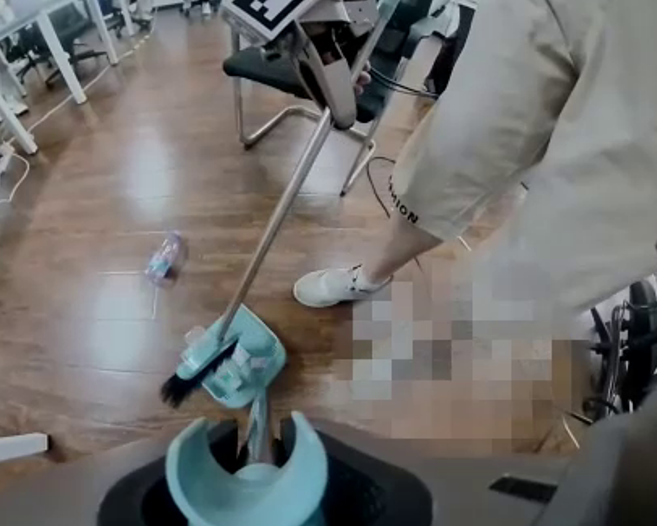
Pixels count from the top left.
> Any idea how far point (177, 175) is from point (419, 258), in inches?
40.5
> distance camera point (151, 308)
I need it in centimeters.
61.7
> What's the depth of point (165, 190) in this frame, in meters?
0.817
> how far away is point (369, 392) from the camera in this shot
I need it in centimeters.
70.1
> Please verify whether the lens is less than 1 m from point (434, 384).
Yes
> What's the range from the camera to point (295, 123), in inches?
45.2
